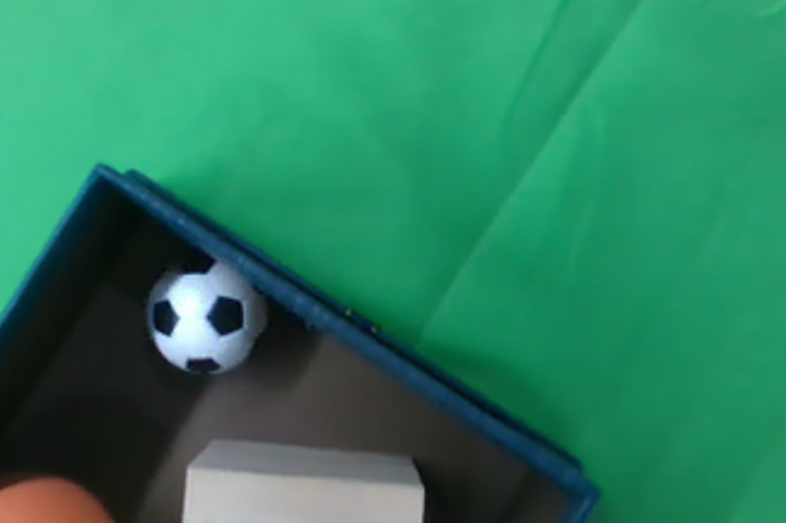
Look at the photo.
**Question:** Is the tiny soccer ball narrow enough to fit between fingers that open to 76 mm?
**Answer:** Yes.

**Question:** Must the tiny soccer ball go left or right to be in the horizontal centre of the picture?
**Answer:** right

